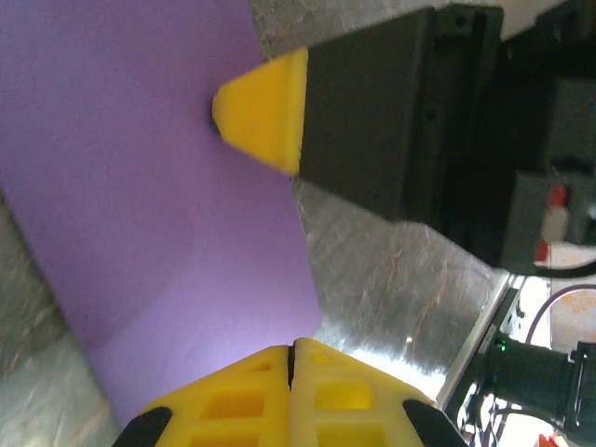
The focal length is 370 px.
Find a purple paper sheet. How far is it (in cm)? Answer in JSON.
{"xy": [166, 239], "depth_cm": 11.8}
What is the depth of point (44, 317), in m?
0.095
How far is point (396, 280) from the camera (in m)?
0.231
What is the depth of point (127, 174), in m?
0.107
